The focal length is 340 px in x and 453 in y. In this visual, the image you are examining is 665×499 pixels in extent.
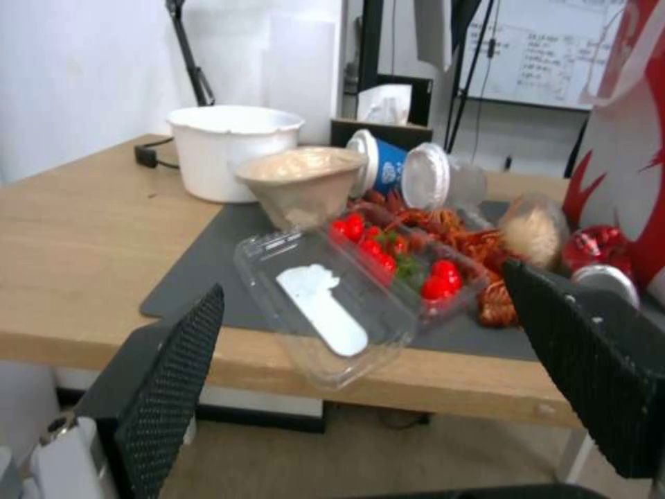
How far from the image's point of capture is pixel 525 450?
1.172 metres

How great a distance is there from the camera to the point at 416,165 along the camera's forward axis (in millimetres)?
517

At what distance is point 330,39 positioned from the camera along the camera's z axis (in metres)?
0.748

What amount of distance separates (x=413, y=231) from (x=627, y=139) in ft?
1.018

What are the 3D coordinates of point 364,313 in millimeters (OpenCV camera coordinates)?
(28, 40, 306)

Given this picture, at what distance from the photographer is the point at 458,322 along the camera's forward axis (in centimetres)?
32.5

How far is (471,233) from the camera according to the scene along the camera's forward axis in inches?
16.82

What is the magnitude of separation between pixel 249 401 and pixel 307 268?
2.894ft

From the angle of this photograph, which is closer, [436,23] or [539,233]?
[539,233]

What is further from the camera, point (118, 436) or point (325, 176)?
point (325, 176)

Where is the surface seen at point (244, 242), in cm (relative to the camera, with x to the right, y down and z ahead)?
(-10.0, -1.1, 38.0)

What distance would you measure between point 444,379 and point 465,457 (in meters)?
1.033

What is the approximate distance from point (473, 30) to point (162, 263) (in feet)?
8.404

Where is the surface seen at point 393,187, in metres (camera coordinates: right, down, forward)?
(0.102, -0.086, 0.569)

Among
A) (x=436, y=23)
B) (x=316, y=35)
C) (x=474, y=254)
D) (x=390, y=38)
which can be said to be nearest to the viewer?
(x=474, y=254)

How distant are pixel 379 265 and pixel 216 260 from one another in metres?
0.185

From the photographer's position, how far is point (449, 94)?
8.629 feet

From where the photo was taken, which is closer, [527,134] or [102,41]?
[102,41]

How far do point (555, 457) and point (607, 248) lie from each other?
104.8 cm

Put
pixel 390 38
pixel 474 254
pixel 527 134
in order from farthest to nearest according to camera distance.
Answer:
pixel 527 134 → pixel 390 38 → pixel 474 254

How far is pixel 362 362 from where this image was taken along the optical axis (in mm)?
254

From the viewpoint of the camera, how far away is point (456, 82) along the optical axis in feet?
7.476

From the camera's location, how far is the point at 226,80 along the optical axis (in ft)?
2.660
